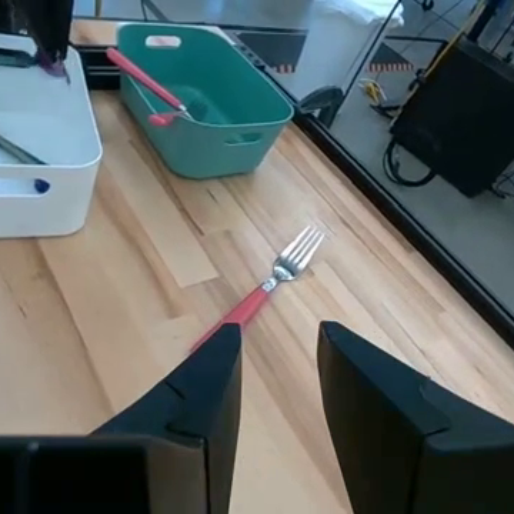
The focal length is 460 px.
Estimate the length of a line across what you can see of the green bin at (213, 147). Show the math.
Real size ≈ 22.5 cm
Edges: (121, 26), (259, 164)
Size in pixels = sqrt((259 - 121)^2 + (164 - 26)^2) = 195 px
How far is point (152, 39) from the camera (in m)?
0.56
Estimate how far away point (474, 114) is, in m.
2.27
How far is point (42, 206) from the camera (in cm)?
36.1
